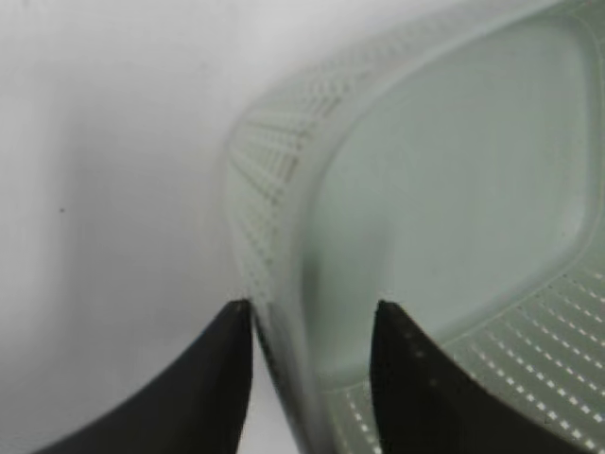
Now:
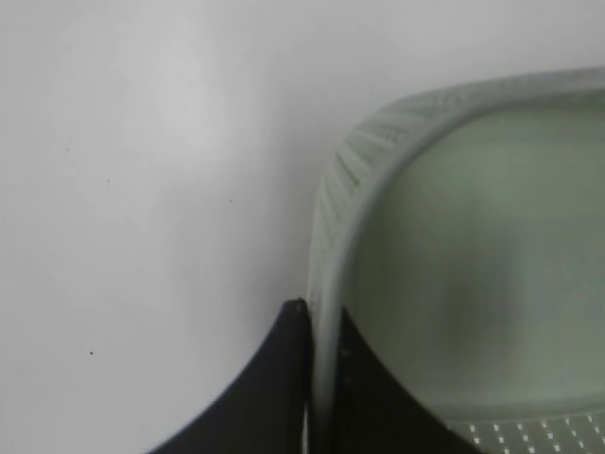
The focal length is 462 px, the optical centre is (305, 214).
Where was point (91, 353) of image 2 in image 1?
out of view
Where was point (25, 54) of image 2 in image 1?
out of view
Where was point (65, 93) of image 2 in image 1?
out of view
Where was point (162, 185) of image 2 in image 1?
out of view
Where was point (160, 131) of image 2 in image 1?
out of view
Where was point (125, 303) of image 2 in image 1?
out of view
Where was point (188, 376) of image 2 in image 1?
out of view
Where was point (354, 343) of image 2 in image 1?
on the gripper
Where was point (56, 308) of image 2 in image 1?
out of view
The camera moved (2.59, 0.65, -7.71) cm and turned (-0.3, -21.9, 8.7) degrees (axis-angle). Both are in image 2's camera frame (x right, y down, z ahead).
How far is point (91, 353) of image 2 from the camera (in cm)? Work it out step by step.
In image 1: out of view, so can't triangulate
Depth ≈ 23.2 cm
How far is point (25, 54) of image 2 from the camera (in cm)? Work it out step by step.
In image 1: out of view, so can't triangulate
Depth ≈ 19.7 cm
